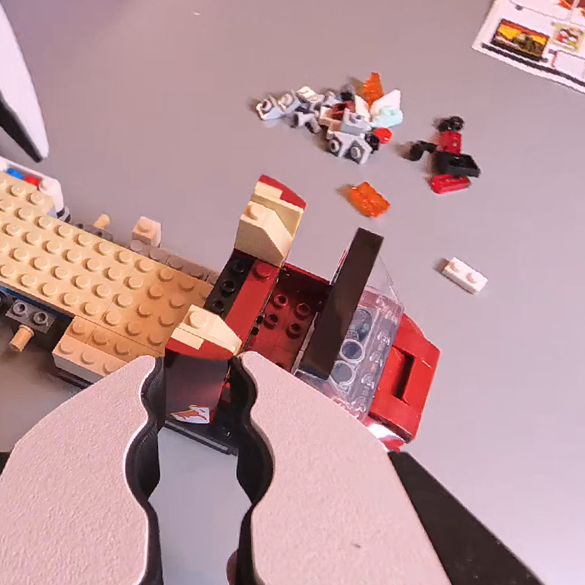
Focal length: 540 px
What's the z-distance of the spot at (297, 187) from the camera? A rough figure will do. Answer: approximately 25cm
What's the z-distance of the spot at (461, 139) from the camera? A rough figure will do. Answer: approximately 29cm
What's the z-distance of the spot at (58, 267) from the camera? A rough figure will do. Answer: approximately 18cm
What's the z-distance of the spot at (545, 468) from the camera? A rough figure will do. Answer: approximately 20cm
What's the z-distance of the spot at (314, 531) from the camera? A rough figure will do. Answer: approximately 8cm
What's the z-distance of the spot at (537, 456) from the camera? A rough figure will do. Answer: approximately 20cm
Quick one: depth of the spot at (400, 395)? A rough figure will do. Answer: approximately 17cm
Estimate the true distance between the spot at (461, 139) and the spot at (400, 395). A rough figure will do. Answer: approximately 17cm
